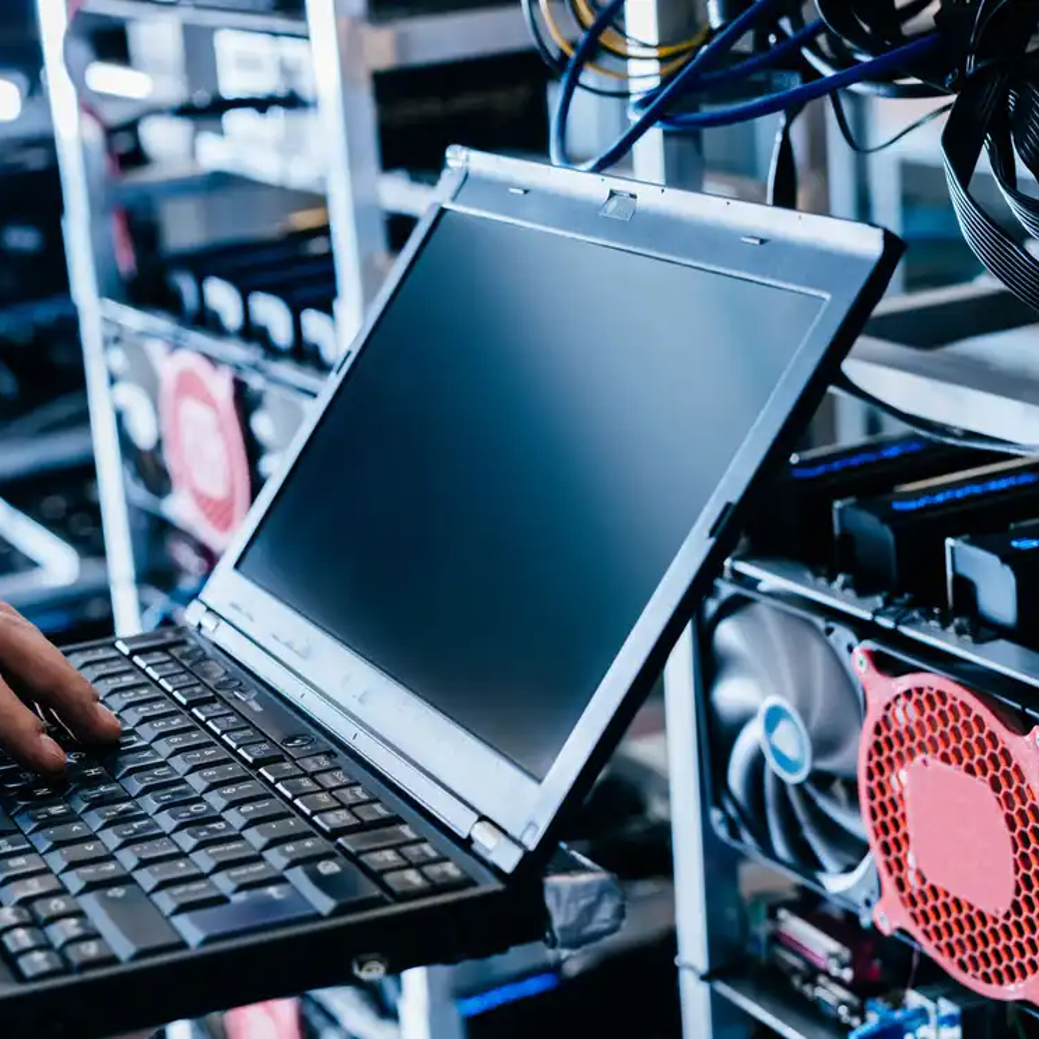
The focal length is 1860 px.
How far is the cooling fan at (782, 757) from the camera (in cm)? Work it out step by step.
Opposite edges: (750, 602), (867, 912)
Actual span ≈ 17.1 cm
Apparent span = √((867 - 750)² + (912 - 602)²) = 331 px
Depth = focal length · actual span / apparent span = 1860 · 17.1 / 331 = 96.1 cm
